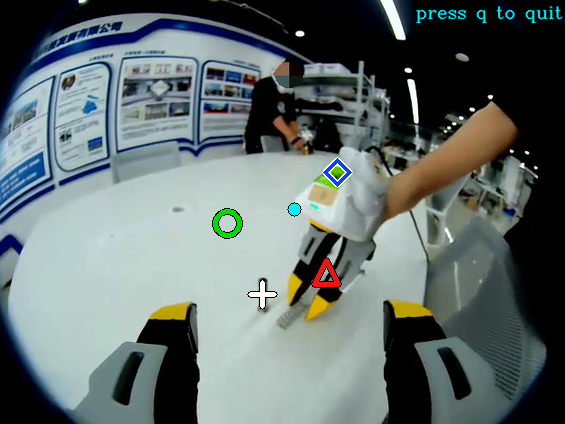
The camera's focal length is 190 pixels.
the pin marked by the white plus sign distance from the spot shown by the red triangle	13.9 cm
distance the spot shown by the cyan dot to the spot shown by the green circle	19.3 cm
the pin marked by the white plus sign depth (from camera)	21.7 cm
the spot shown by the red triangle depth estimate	31.3 cm
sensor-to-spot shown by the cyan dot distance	54.0 cm
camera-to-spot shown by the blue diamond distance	15.3 cm
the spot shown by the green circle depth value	44.5 cm
